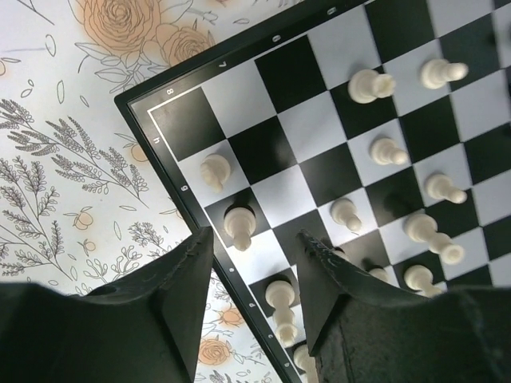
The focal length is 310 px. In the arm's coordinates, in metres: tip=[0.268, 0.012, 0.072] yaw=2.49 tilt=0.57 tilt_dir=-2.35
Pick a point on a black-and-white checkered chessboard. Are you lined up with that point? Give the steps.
Black-and-white checkered chessboard: at (270, 107)
Where the gripper would land: (247, 205)
Gap right in the picture ≈ 0.012 m
Gap up in the picture ≈ 0.058 m
Picture right, in the arm's axes = (cos(yaw), sin(yaw)) = (cos(2.49), sin(2.49)) = (-0.795, 0.606)
Picture up, in the arm's axes = (-sin(yaw), cos(yaw)) = (-0.606, -0.795)
Move = gap right × picture right + gap up × picture up = 0.012 × (-0.795, 0.606) + 0.058 × (-0.606, -0.795) = (-0.045, -0.039) m
Target = tip + move = (0.268, 0.012) + (-0.045, -0.039) = (0.223, -0.027) m
Length of the move = √((-0.045)² + (-0.039)²) = 0.060 m
Lined up (within 0.02 m)? 0.060 ≥ 0.02, so no
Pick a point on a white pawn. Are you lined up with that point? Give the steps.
White pawn: at (370, 85)
Where the gripper would land: (247, 205)
Gap right in the picture ≈ 0.059 m
Gap up in the picture ≈ 0.070 m
Picture right, in the arm's axes = (cos(yaw), sin(yaw)) = (cos(2.49), sin(2.49)) = (-0.795, 0.606)
Picture up, in the arm's axes = (-sin(yaw), cos(yaw)) = (-0.606, -0.795)
Move = gap right × picture right + gap up × picture up = 0.059 × (-0.795, 0.606) + 0.070 × (-0.606, -0.795) = (-0.089, -0.020) m
Target = tip + move = (0.268, 0.012) + (-0.089, -0.020) = (0.179, -0.008) m
Length of the move = √((-0.089)² + (-0.020)²) = 0.091 m
Lined up (within 0.02 m)? 0.091 ≥ 0.02, so no
